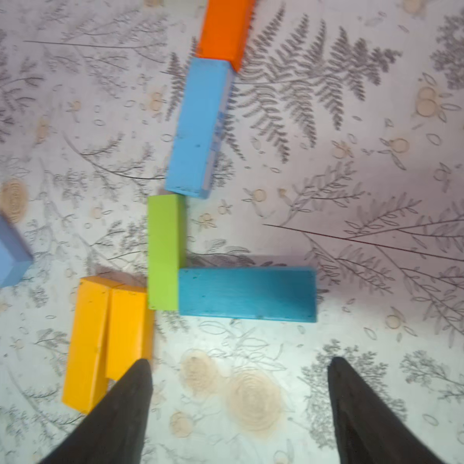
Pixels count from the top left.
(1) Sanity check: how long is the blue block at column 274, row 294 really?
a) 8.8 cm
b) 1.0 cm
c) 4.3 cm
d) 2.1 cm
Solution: a)
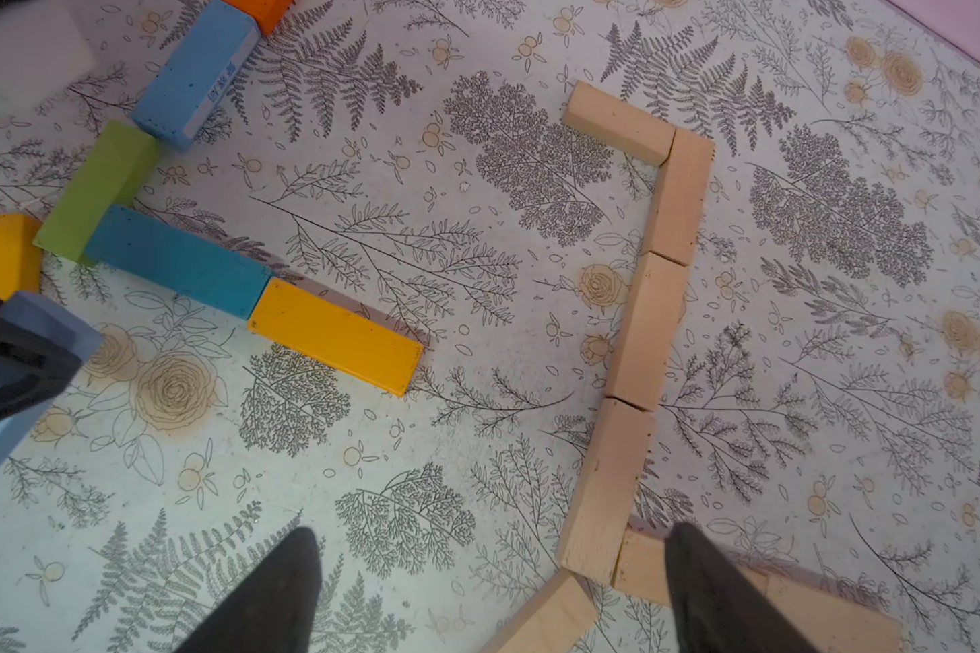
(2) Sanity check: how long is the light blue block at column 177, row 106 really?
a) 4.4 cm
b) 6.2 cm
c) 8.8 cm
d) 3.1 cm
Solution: c)
